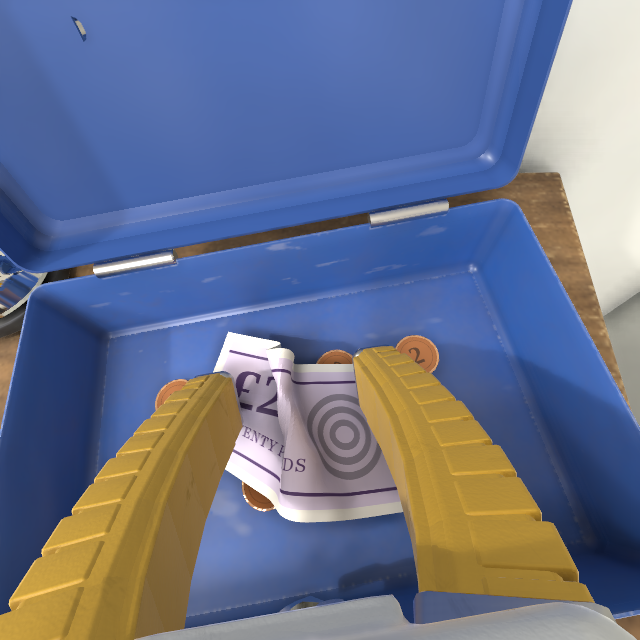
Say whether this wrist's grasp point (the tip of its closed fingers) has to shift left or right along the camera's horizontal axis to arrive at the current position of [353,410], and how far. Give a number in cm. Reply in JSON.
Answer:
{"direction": "right", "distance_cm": 2.8}

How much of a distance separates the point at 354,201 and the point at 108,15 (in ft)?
0.395

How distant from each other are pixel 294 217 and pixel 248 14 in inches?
3.16

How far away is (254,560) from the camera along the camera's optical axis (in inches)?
6.54

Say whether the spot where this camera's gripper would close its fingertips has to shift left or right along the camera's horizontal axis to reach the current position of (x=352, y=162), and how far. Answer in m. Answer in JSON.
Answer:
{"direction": "right", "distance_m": 0.027}

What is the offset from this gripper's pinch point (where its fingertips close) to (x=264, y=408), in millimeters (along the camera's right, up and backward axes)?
(-17, -11, -13)

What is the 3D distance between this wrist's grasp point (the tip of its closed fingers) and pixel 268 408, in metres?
0.023

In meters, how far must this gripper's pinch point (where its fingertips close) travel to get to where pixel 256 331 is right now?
0.063

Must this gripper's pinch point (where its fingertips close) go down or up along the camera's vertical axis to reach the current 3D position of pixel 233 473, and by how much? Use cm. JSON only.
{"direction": "down", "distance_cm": 4.4}

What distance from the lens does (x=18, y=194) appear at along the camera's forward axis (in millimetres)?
174

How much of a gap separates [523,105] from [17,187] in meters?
0.238

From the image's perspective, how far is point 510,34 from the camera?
0.501 ft

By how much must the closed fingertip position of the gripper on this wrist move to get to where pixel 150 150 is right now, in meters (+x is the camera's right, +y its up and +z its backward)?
(-0.069, 0.112, -0.004)

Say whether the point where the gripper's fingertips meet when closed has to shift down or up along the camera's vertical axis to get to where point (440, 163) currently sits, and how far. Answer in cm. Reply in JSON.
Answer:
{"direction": "up", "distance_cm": 11.6}

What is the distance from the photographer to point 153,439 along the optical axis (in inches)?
4.35

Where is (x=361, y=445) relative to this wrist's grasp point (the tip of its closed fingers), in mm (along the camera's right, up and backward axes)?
(31, -29, -11)

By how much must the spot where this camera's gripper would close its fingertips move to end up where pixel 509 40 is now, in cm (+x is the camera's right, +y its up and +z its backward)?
(9.2, 15.2, 1.1)

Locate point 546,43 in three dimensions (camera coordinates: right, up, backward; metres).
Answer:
(0.089, 0.108, -0.141)

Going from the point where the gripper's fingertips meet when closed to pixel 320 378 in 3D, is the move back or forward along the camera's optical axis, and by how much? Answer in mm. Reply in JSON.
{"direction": "forward", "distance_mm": 20}

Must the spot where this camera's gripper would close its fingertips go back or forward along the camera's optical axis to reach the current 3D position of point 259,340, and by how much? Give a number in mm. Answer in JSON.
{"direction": "forward", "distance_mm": 25}
